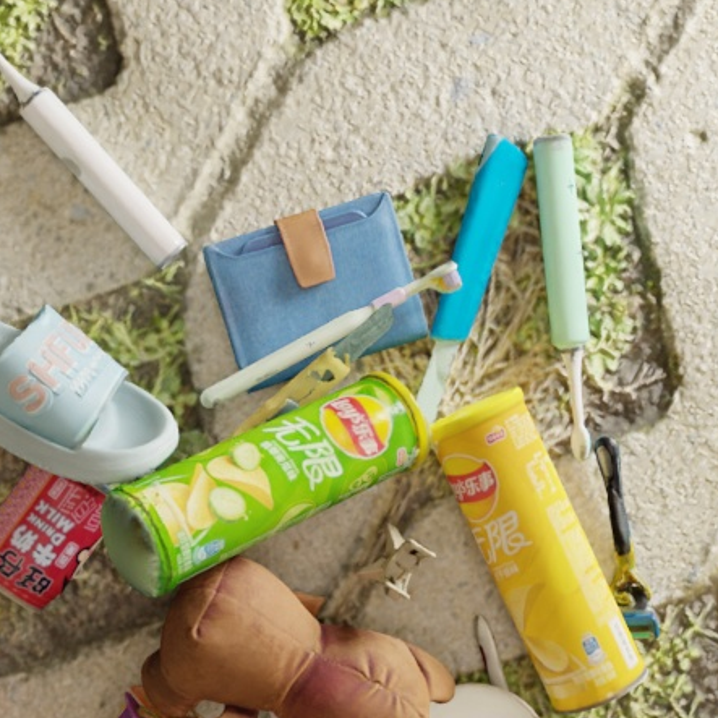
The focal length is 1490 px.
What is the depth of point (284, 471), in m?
0.90
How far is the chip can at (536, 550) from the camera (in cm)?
99.6
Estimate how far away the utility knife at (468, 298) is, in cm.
101.4
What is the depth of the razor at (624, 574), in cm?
102.6
